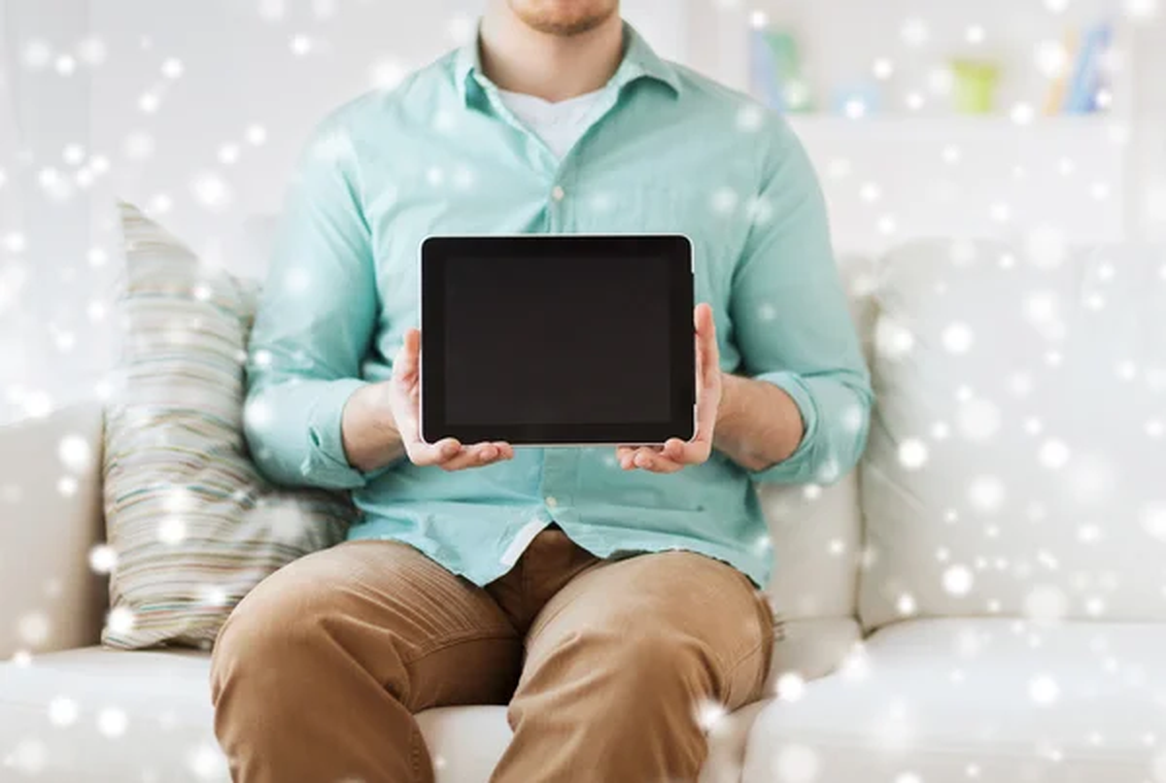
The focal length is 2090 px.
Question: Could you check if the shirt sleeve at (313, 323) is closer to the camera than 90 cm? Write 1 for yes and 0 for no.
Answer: 0

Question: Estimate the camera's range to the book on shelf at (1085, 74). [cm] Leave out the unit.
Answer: 352.3

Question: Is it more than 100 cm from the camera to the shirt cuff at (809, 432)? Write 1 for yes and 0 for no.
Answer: 1

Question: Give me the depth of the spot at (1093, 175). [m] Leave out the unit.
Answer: 3.567

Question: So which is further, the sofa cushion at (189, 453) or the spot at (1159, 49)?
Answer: spot at (1159, 49)

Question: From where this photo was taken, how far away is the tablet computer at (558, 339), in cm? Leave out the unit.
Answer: 184.7

